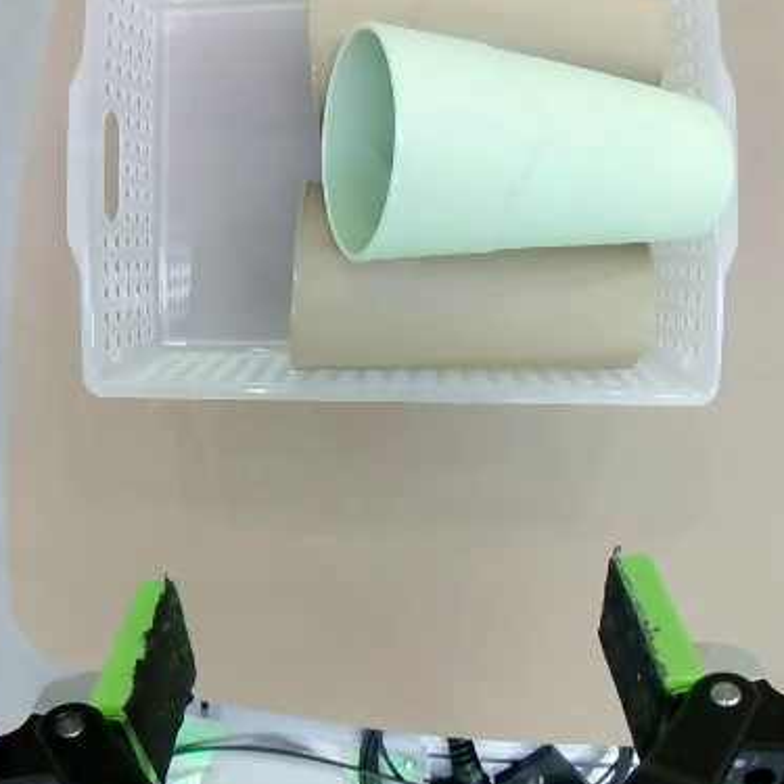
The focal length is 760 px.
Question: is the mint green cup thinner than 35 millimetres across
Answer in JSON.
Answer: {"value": false}

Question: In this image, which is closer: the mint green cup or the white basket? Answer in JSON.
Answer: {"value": "mint green cup"}

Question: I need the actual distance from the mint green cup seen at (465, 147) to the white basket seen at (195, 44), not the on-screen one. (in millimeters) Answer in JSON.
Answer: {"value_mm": 202}

